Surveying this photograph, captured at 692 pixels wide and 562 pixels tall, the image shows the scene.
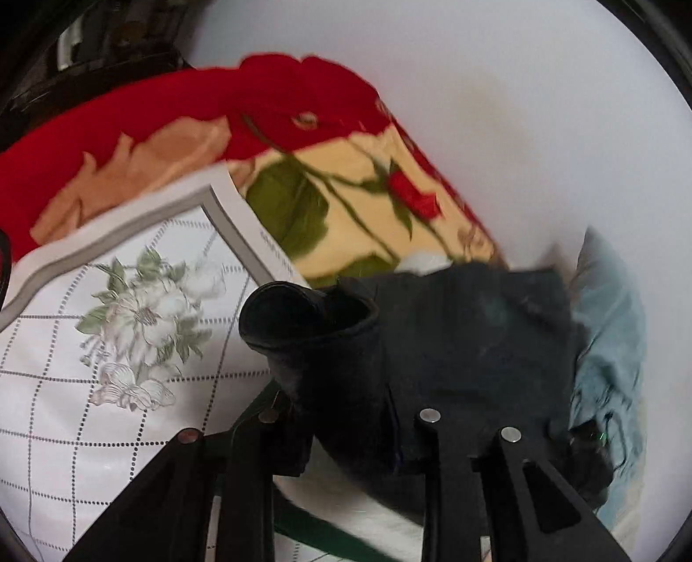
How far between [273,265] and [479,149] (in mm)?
727

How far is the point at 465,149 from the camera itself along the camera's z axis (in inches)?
28.31

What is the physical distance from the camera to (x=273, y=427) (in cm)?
7.3

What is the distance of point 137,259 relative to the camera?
0.227 metres

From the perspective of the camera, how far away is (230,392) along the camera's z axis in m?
0.235

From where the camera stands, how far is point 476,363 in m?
0.188

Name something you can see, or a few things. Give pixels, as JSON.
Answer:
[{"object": "red blanket", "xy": [125, 123]}, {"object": "bed", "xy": [125, 413]}, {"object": "jacket", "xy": [468, 343]}]

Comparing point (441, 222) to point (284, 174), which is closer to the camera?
point (284, 174)

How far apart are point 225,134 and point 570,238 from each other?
38.63 inches

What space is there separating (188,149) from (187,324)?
248 millimetres

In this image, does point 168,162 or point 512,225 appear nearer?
point 168,162

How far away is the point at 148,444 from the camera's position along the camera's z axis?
164 mm

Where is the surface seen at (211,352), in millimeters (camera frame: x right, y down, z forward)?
(-134, 70, 243)

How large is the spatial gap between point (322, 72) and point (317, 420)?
89.4cm

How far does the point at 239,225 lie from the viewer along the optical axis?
32.4cm

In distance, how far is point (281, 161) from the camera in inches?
16.10

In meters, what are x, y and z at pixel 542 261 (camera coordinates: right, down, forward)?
(0.691, -0.077, 0.776)

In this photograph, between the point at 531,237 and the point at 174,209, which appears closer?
the point at 174,209
